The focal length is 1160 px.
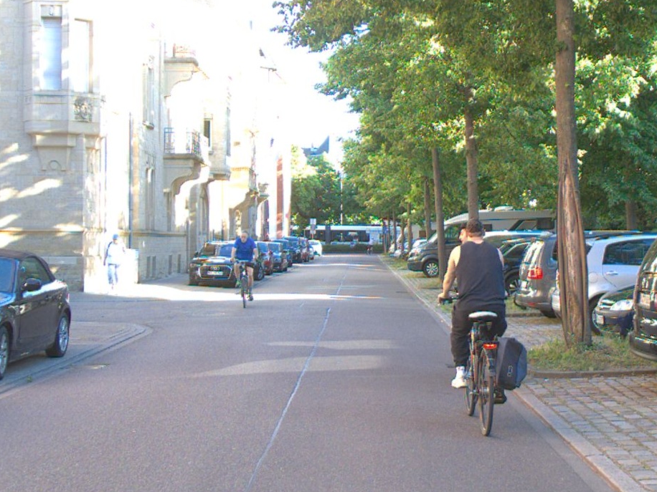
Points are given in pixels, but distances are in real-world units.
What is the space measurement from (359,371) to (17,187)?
21466 millimetres

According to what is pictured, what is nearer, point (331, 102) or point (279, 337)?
point (279, 337)

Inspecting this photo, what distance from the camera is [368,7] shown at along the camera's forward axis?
13.8 metres

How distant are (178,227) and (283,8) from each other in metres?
35.3

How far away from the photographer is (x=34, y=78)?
32.7 m

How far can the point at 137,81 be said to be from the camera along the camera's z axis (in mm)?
39569

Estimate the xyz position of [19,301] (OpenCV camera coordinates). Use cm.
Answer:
(-367, 63, 1398)

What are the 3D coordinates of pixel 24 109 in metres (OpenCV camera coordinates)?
(-8.56, -3.68, 33.12)

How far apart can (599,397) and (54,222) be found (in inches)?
950

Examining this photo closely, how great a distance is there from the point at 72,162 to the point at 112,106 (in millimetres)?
3752

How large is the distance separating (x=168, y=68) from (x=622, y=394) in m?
35.0

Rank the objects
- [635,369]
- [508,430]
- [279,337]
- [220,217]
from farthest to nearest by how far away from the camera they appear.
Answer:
[220,217], [279,337], [635,369], [508,430]

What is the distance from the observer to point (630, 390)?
39.0 feet

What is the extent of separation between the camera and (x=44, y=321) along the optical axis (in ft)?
48.8

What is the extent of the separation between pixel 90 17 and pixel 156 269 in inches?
465

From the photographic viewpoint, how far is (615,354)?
45.6 feet

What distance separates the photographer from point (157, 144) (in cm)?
4287

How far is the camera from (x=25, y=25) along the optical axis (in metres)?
33.1

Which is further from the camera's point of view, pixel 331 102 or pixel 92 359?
pixel 331 102

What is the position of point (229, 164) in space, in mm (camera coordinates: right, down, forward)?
(-4746, -3746, 55739)

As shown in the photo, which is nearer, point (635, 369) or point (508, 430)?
point (508, 430)

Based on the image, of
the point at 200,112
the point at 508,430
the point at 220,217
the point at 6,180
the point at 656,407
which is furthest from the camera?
the point at 220,217

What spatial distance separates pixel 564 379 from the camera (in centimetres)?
1296
